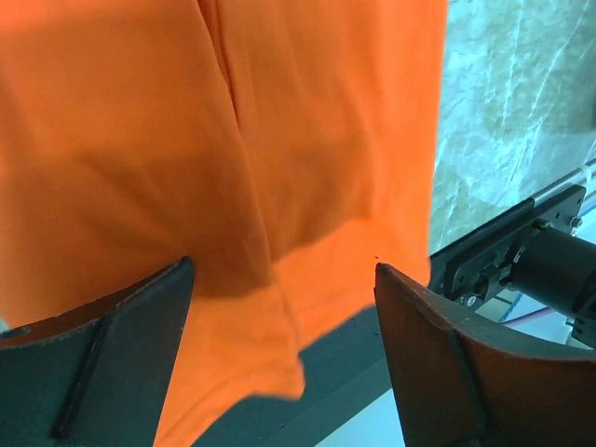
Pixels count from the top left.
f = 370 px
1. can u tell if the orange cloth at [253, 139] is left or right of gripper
left
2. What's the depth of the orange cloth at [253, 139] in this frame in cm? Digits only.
14.5
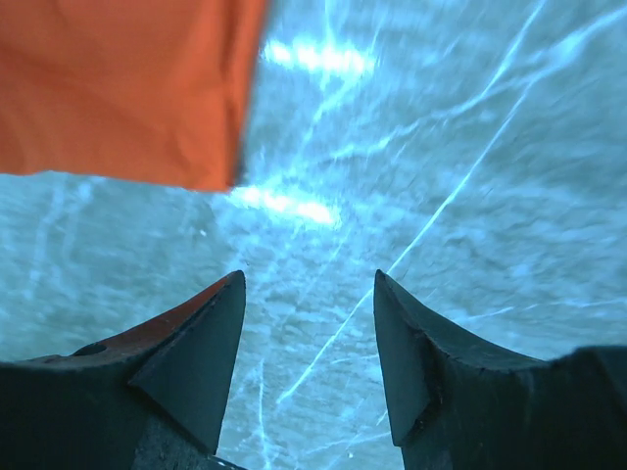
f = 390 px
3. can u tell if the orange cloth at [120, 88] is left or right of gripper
left
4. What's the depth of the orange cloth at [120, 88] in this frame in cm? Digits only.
25.6
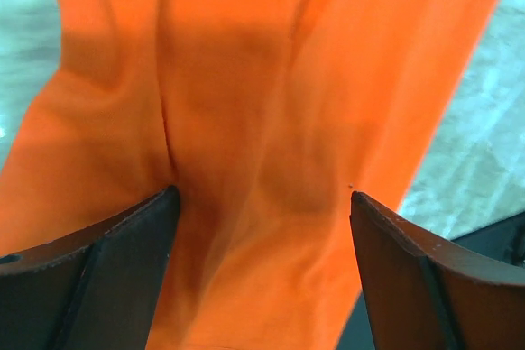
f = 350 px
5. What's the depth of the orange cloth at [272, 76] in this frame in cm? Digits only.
15.5
